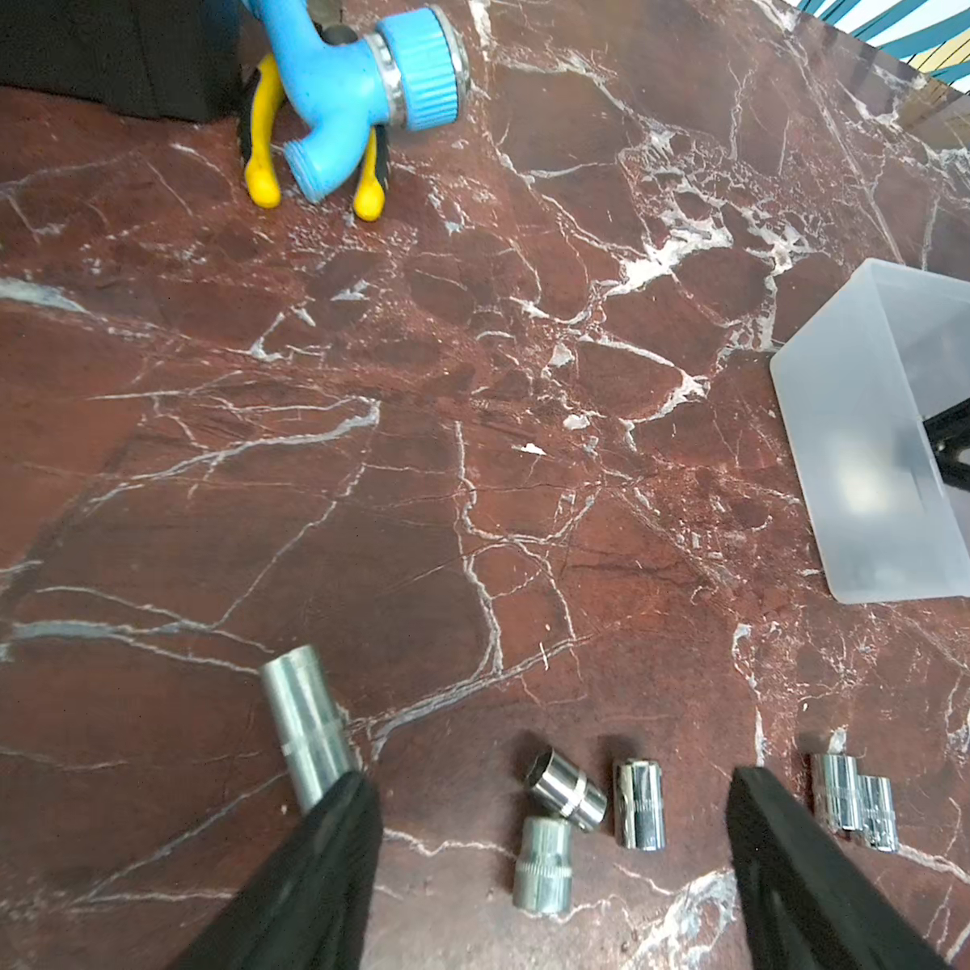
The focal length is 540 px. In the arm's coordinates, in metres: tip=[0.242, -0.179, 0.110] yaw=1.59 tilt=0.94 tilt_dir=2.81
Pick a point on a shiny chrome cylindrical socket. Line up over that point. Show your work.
Shiny chrome cylindrical socket: at (309, 722)
Going straight down, the gripper lands at: (425, 759)
Offset right in the picture ≈ -0.038 m
Offset up in the picture ≈ 0.011 m
Picture right, in the arm's axes = (cos(yaw), sin(yaw)) = (cos(1.59), sin(1.59)) = (-0.019, 1.000)
Picture up, in the arm's axes = (-sin(yaw), cos(yaw)) = (-1.000, -0.019)
Move = offset right × picture right + offset up × picture up = -0.038 × (-0.019, 1.000) + 0.011 × (-1.000, -0.019) = (-0.010, -0.038) m
Goal = tip + move = (0.242, -0.179) + (-0.010, -0.038) = (0.232, -0.217) m
Length of the move = √((-0.010)² + (-0.038)²) = 0.039 m
Already lined up (within 0.02 m)? 0.039 ≥ 0.02, so no
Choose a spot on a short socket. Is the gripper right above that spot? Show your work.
Short socket: at (638, 776)
Going straight down, the gripper lands at: (425, 759)
Offset right in the picture ≈ 0.072 m
Offset up in the picture ≈ -0.006 m
Picture right, in the arm's axes = (cos(yaw), sin(yaw)) = (cos(1.59), sin(1.59)) = (-0.019, 1.000)
Picture up, in the arm's axes = (-sin(yaw), cos(yaw)) = (-1.000, -0.019)
Move = offset right × picture right + offset up × picture up = 0.072 × (-0.019, 1.000) + (-0.006) × (-1.000, -0.019) = (0.005, 0.072) m
Goal = tip + move = (0.242, -0.179) + (0.005, 0.072) = (0.247, -0.107) m
Length of the move = √(0.005² + 0.072²) = 0.072 m
Lined up (within 0.02 m)? 0.072 ≥ 0.02, so no
